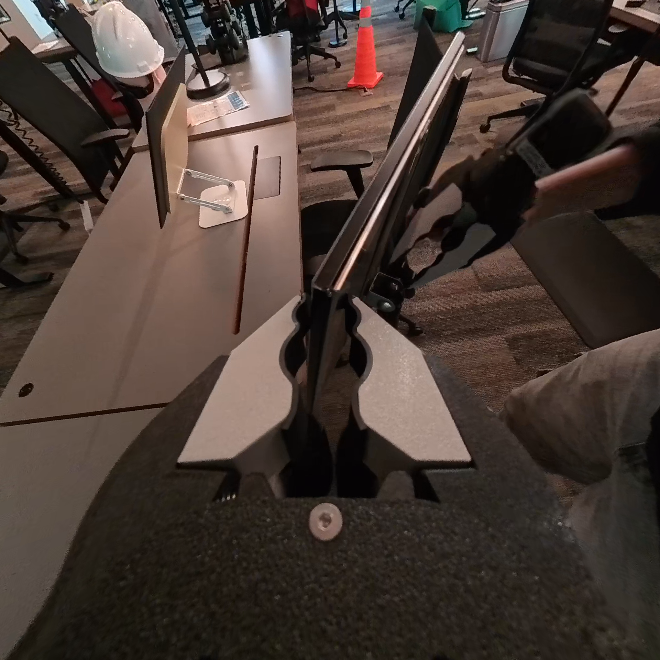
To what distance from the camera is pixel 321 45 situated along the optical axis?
3.695 meters

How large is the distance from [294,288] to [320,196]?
1.563 meters

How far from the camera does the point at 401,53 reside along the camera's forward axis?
3169 millimetres

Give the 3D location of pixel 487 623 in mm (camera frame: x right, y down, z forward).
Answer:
(22, 42, 39)

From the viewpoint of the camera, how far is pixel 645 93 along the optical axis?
2114mm

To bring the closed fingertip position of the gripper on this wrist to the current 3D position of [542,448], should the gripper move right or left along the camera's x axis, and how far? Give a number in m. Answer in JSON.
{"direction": "right", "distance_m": 0.413}

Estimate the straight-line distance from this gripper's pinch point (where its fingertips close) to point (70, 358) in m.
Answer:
0.872

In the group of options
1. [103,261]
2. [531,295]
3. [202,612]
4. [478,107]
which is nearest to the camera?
[202,612]

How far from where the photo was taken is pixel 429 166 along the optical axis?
61.5cm

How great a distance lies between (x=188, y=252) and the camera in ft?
2.822

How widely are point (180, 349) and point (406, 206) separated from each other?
0.596m

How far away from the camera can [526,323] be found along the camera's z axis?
1.315 metres

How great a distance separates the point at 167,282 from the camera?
80.6 centimetres

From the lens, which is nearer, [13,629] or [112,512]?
[112,512]

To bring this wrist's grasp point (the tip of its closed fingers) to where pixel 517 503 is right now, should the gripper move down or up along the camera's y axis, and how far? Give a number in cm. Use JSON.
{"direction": "down", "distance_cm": 5.0}

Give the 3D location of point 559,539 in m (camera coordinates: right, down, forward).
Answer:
(0.042, 0.039, 0.051)

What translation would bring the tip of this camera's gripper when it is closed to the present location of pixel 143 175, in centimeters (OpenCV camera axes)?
(-76.9, -62.3, 99.2)

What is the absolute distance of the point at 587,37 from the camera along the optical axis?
4.659ft

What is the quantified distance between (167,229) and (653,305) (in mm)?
2062

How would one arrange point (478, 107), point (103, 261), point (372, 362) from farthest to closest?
point (478, 107), point (103, 261), point (372, 362)

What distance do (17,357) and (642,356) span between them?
2.587 meters

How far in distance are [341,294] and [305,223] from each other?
1.156m

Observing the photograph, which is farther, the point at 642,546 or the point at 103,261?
the point at 103,261

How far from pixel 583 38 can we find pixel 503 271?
1256mm

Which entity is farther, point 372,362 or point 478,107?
point 478,107

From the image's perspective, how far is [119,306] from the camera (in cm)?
78.0

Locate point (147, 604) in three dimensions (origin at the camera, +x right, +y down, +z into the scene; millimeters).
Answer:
(-27, 40, 41)
